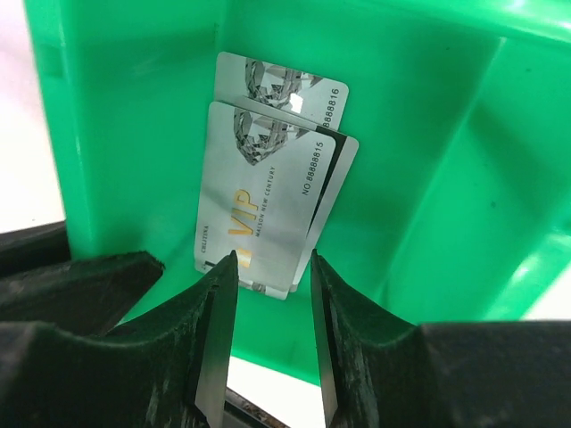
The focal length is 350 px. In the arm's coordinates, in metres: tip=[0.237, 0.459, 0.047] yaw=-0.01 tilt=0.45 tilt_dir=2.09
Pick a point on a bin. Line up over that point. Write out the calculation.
Bin: pixel (449, 226)
Spot straight below the gripper: (290, 226)
Offset right in the image ≈ 0.067 m
Offset up in the image ≈ 0.022 m
Image right, in the arm's axes = (cos(yaw), sin(yaw)) = (cos(-0.01), sin(-0.01)) = (1.000, -0.010)
Image up, in the arm's axes = (-sin(yaw), cos(yaw)) = (0.010, 1.000)
Move = offset right * image right + offset up * image up = 0.067 * (1.000, -0.010) + 0.022 * (0.010, 1.000) = (0.067, 0.021) m
Goal = tip + move = (0.237, 0.459) + (0.067, 0.021) = (0.304, 0.480) m
Distance to move = sqrt(0.067^2 + 0.021^2) = 0.070 m
Lined up to begin with (within 0.02 m)? 0.070 >= 0.02, so no
